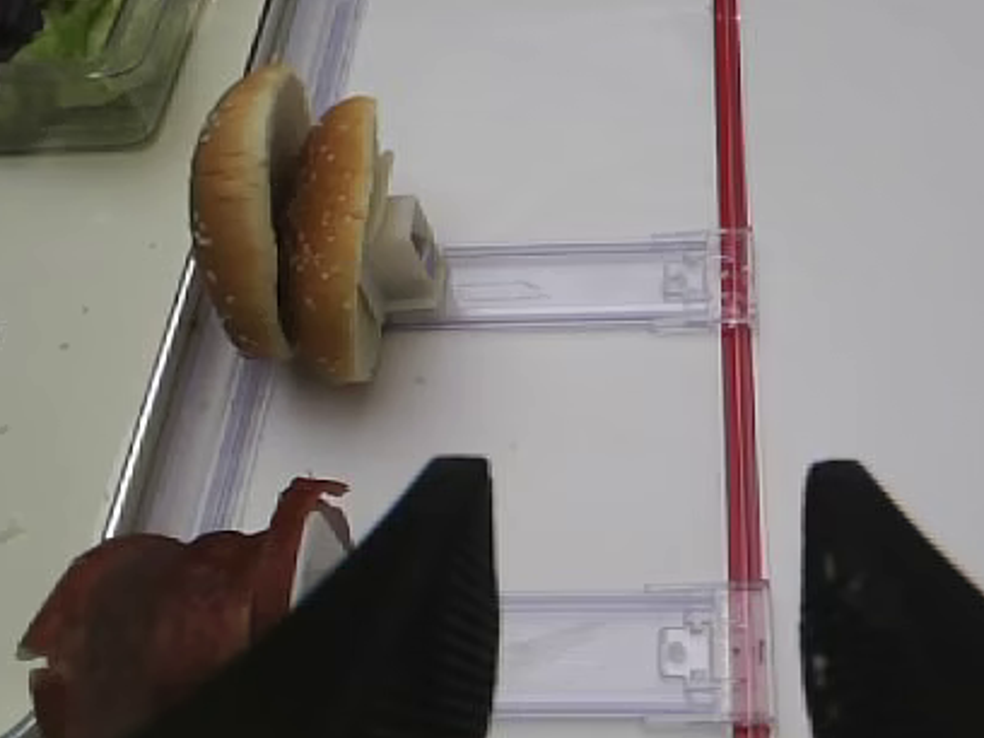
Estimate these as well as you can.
Operator: To point the jaws dead-on at the patties, how much should they move horizontally and vertically in the tool frame? Report lengths in millimetres.
Robot: 123 millimetres left, 132 millimetres down
Operator: What's the forward offset of the patties from the fingertips along the tool axis? Report lengths in millimetres.
Robot: 133 millimetres
